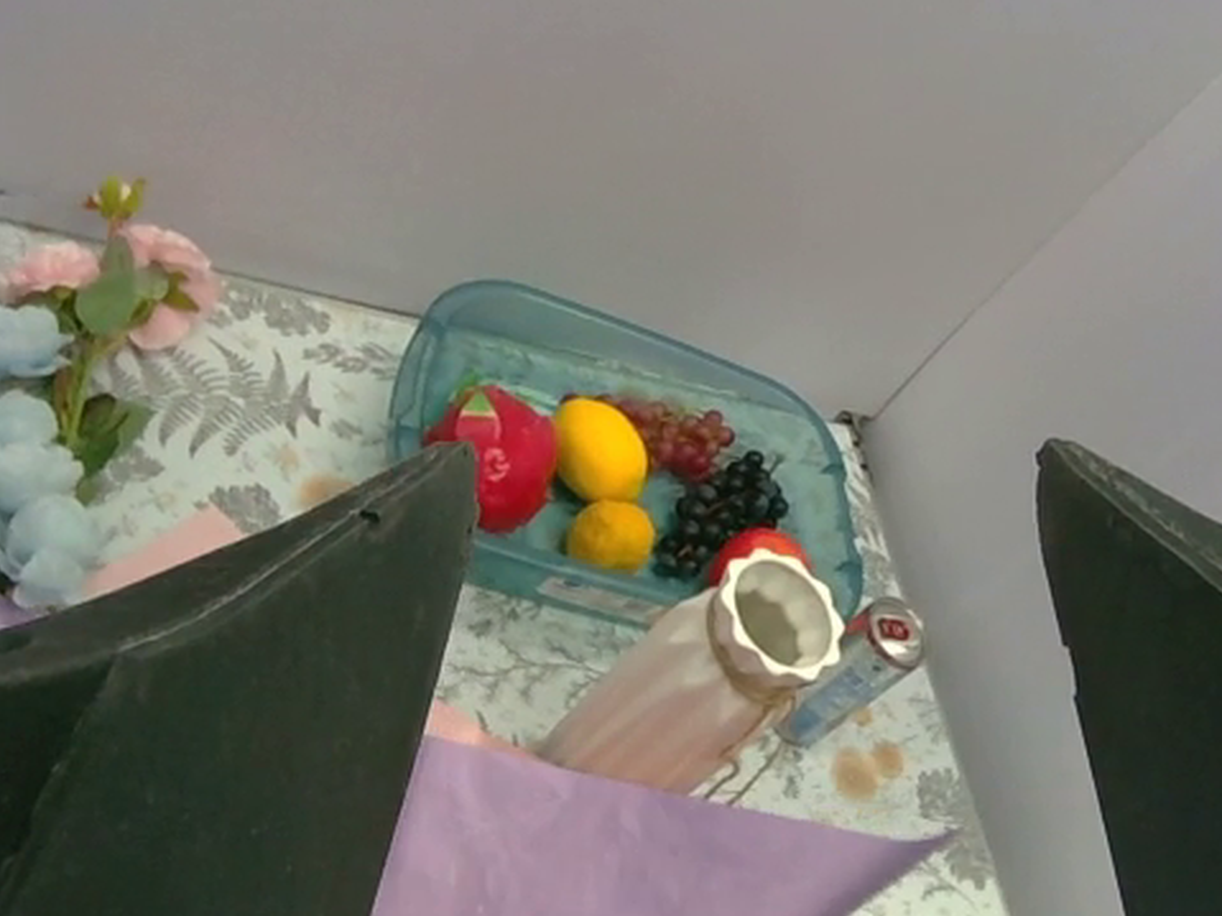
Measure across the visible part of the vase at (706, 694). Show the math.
Real size ≈ 7.3 cm
Opposite edges: (648, 637), (751, 739)
Apparent size = √((751 - 648)² + (739 - 637)²) = 145 px
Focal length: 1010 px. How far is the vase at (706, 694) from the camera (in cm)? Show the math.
Distance from the camera = focal length · real size / apparent size = 1010 · 7.3 / 145 = 50.8 cm
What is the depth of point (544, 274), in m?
0.837
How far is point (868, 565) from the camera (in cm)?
93.7
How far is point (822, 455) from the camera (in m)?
0.876
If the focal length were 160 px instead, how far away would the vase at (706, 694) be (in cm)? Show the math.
Distance from the camera = focal length · real size / apparent size = 160 · 7.3 / 145 = 8.1 cm
